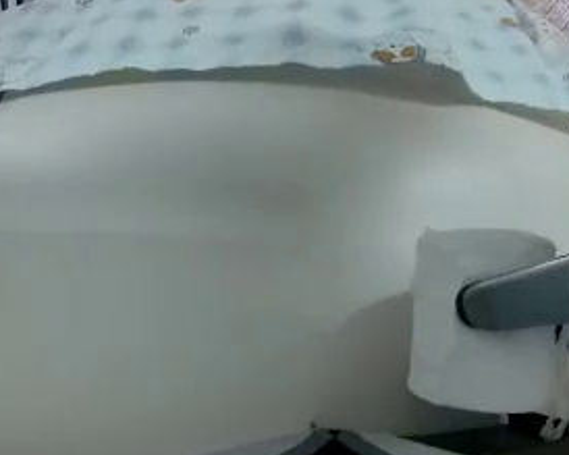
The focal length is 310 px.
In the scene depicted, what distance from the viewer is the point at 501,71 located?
1.225 ft

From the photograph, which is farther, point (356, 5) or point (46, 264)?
point (356, 5)

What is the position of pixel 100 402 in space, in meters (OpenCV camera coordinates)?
(-0.157, 0.138, 0.218)

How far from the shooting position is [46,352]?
9.31 inches

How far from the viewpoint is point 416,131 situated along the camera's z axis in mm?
329

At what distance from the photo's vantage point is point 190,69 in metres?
0.375

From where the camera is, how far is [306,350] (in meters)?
0.234

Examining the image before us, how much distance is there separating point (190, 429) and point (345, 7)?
0.542 meters

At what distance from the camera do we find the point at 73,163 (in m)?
0.323

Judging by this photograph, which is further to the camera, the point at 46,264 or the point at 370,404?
the point at 46,264

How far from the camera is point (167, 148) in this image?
323 millimetres

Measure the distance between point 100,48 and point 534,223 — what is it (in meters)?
0.591

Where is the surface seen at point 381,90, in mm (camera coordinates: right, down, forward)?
(113, -169, 357)

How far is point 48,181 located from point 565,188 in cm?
61.2

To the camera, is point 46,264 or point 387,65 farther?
point 387,65

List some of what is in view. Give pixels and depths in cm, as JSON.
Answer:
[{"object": "roll", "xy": [484, 339], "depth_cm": 13.1}]

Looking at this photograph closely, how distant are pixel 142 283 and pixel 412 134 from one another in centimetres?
31.3

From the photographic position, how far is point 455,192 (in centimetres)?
29.5
